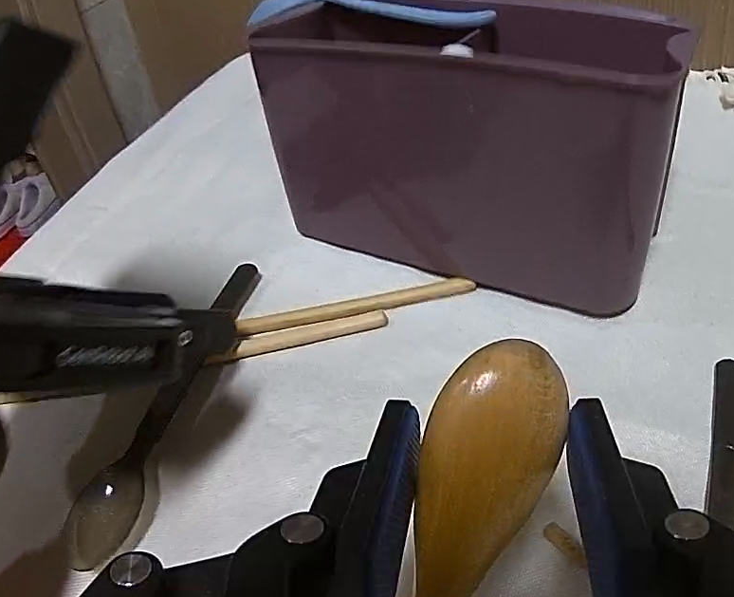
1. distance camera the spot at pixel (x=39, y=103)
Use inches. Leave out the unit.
5.4
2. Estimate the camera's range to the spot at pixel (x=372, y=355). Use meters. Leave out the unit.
0.242
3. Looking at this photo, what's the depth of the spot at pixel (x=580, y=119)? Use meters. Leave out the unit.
0.174
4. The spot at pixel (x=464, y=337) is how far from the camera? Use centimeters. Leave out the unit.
23.9
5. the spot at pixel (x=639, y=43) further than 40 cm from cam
No
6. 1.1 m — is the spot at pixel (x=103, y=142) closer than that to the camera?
Yes
